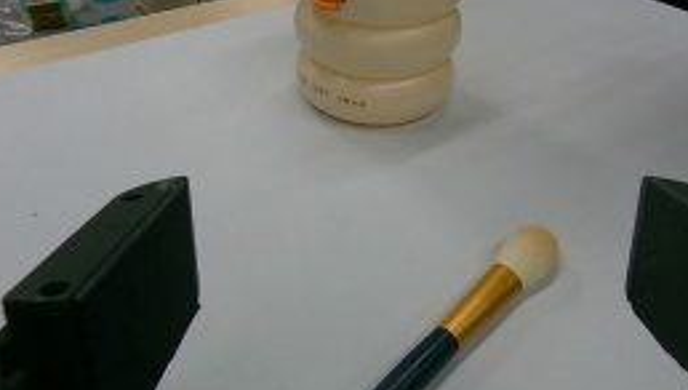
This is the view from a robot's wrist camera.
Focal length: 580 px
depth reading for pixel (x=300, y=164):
32.4 centimetres.
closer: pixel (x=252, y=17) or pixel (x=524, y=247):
Pixel (x=524, y=247).
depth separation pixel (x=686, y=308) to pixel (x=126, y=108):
27.5 centimetres.
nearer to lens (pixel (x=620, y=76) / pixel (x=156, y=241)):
Pixel (x=156, y=241).
